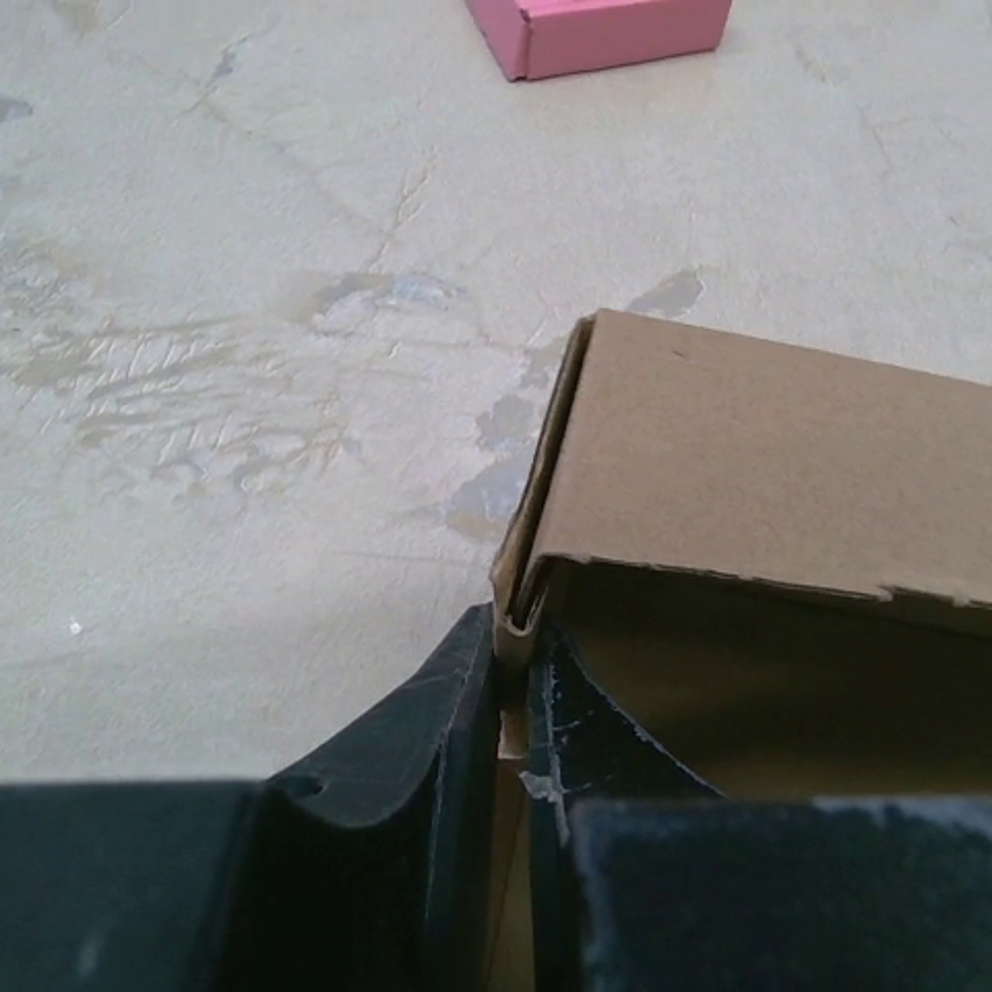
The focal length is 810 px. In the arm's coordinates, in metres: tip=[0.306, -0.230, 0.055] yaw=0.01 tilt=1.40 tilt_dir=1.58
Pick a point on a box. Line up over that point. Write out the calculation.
Box: at (860, 476)
Going straight down, the gripper lands at: (518, 635)
Offset right in the image ~ 0.046 m
Offset up in the image ~ 0.003 m
Image right, in the arm's axes = (cos(yaw), sin(yaw)) = (cos(0.01), sin(0.01)) = (1.000, 0.010)
Image up, in the arm's axes = (-sin(yaw), cos(yaw)) = (-0.010, 1.000)
Move = offset right * image right + offset up * image up = 0.046 * (1.000, 0.010) + 0.003 * (-0.010, 1.000) = (0.046, 0.003) m
Target = tip + move = (0.306, -0.230) + (0.046, 0.003) = (0.352, -0.227) m
Length of the move = sqrt(0.046**2 + 0.003**2) = 0.046 m
Already lined up (within 0.02 m)? 0.046 >= 0.02, so no
